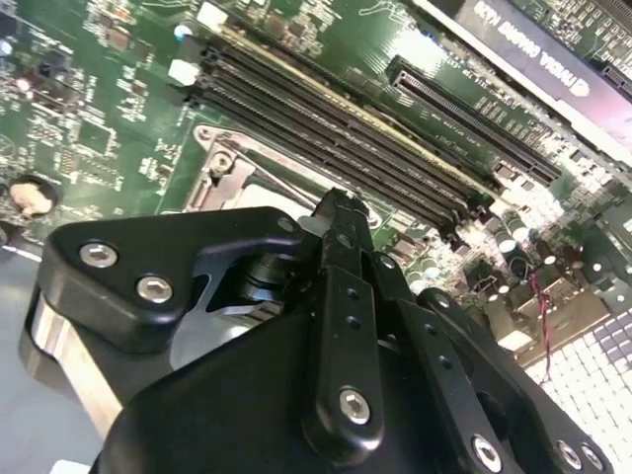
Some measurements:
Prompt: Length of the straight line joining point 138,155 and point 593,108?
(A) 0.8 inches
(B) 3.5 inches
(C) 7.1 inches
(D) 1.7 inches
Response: C

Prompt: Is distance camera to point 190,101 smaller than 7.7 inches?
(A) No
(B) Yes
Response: B

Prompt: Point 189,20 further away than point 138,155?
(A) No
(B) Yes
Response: A

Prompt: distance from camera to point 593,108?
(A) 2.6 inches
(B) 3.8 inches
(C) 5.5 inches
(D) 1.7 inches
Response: B

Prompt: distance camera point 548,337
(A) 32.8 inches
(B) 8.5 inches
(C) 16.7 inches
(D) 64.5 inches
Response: B

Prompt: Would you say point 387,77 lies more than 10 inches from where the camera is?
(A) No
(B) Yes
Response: A

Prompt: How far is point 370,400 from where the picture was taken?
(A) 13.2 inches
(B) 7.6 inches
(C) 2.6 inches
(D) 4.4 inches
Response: C

